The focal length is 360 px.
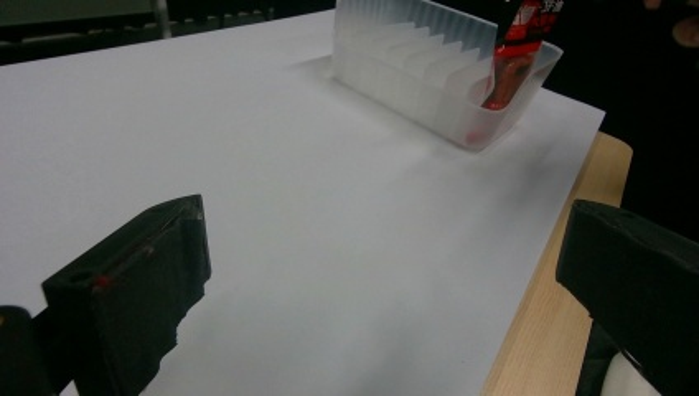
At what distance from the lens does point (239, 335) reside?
0.191 meters

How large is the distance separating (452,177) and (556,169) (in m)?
0.131

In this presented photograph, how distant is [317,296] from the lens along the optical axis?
0.217 metres

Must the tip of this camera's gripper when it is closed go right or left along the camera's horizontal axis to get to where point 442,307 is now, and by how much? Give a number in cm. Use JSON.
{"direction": "right", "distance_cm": 4.9}

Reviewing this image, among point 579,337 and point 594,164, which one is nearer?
point 579,337

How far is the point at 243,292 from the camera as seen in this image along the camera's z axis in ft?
0.690

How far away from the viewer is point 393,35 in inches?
17.56

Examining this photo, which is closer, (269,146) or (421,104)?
(269,146)

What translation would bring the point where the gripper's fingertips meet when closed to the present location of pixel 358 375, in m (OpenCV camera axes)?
(-0.005, 0.085, 0.073)

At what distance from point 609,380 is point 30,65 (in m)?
0.579

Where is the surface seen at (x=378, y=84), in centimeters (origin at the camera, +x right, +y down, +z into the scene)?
(3.2, -12.8, 40.4)

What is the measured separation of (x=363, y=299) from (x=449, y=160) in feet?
0.620

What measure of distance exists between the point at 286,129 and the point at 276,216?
11.9 cm

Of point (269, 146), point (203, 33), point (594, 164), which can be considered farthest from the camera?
point (203, 33)

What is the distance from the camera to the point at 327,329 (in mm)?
202

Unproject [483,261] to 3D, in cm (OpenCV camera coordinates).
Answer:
(9.8, 4.6, 26.1)

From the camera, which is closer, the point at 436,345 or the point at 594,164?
the point at 436,345

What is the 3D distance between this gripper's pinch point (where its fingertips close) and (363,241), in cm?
14.5

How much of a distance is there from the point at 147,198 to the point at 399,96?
267 millimetres

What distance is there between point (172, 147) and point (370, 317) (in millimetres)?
215

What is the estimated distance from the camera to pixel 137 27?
1955 mm

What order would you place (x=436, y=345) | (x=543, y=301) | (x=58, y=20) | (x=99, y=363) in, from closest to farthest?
(x=99, y=363)
(x=436, y=345)
(x=543, y=301)
(x=58, y=20)

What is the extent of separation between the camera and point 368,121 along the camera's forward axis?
0.387 m

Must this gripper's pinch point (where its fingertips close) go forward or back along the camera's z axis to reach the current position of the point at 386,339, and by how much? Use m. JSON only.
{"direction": "forward", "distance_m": 0.090}

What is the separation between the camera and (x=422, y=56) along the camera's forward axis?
15.21 inches

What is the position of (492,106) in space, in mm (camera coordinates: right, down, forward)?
(140, -91, 351)

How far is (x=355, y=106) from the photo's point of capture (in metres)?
0.408
